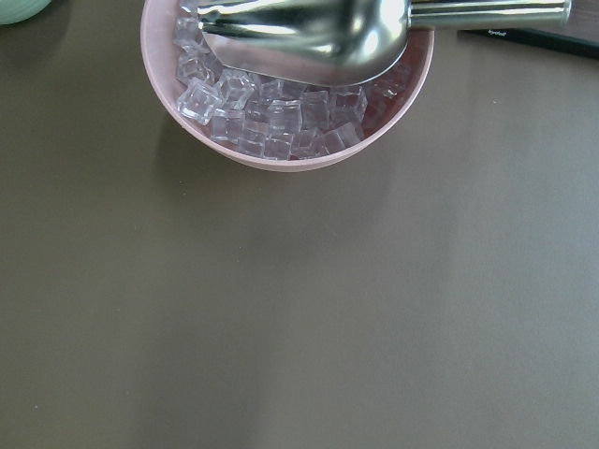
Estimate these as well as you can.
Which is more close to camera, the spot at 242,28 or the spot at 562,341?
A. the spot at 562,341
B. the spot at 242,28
B. the spot at 242,28
